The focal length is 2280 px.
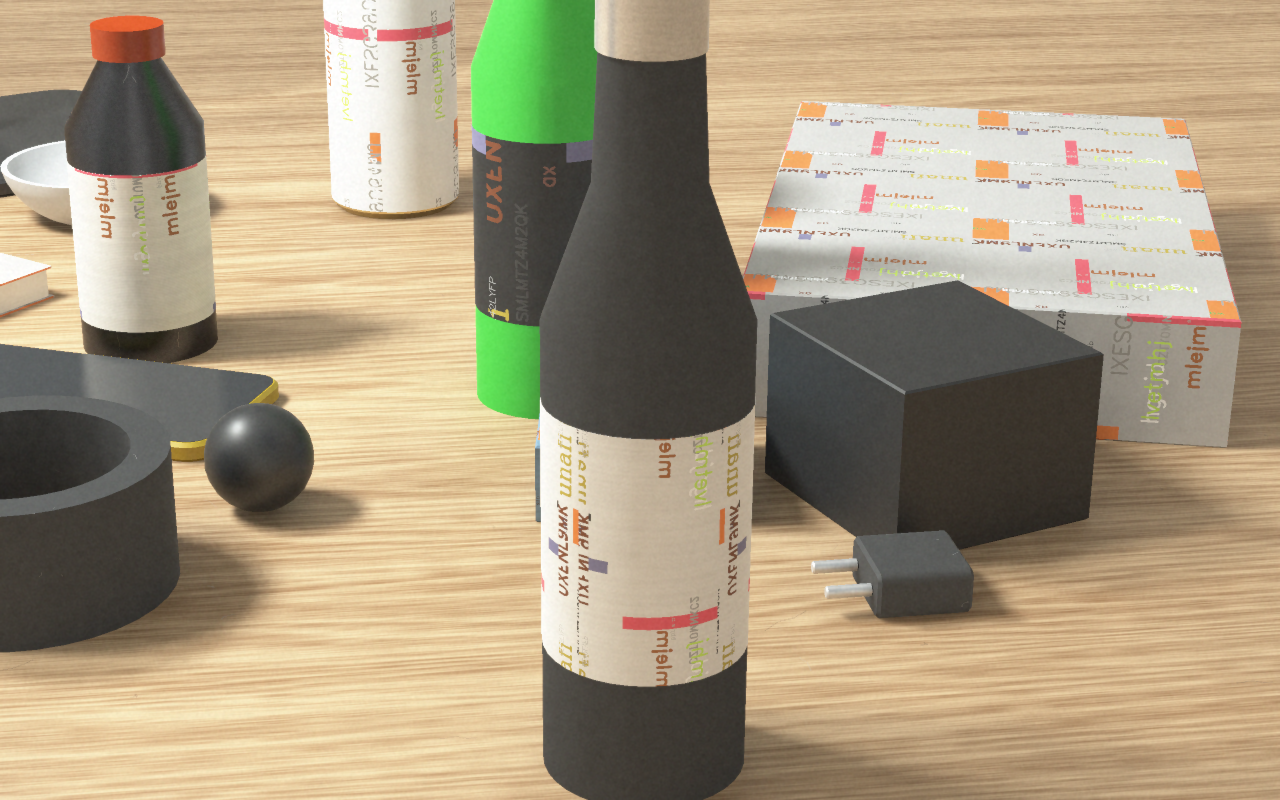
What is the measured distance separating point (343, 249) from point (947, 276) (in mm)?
334

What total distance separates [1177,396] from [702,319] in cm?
34.9

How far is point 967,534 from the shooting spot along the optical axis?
31.84 inches

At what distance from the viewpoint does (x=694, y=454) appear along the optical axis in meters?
0.612

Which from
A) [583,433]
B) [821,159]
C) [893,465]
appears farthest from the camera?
[821,159]

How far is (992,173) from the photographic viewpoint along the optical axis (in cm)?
105.9

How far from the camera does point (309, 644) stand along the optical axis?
0.741 meters

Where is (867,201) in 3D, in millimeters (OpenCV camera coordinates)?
(102, -89, 1016)

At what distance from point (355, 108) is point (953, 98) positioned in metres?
0.426

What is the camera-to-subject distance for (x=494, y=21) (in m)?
0.876

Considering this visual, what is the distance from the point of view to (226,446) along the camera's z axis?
0.814 meters

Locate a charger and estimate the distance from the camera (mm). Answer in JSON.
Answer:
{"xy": [904, 574], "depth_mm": 755}

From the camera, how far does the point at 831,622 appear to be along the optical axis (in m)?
0.758

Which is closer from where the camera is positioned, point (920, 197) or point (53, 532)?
point (53, 532)

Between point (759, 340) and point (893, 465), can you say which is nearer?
point (893, 465)

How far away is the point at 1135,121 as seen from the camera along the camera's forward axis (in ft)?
3.764

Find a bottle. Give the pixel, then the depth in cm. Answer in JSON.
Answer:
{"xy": [140, 202], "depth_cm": 94.3}

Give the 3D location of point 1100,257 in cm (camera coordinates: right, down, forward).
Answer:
(19.1, -5.9, 94.6)

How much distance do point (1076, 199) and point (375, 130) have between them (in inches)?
13.89
